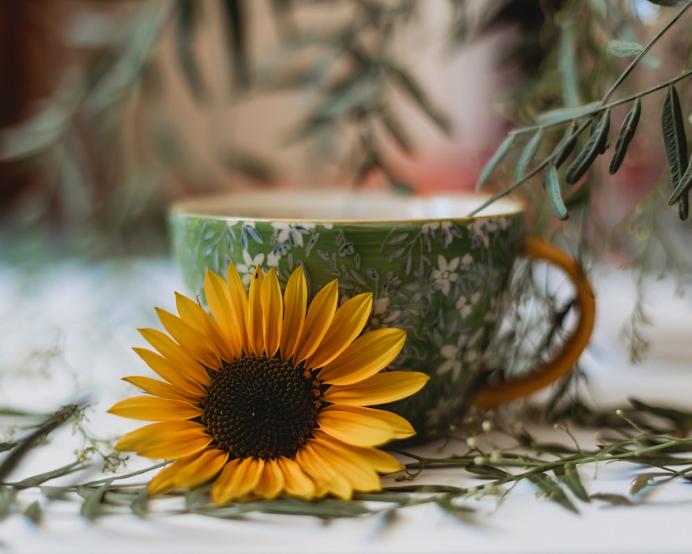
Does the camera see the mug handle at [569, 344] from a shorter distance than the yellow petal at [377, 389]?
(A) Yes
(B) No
(B)
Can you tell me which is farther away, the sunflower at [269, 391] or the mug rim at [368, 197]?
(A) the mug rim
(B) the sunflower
(A)
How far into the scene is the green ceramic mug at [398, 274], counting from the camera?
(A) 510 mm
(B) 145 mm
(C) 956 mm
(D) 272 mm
(D)
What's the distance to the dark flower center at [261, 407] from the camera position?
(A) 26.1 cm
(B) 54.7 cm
(A)
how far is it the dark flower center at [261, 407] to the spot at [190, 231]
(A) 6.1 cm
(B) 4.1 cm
(A)
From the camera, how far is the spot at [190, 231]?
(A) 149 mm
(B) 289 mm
(B)
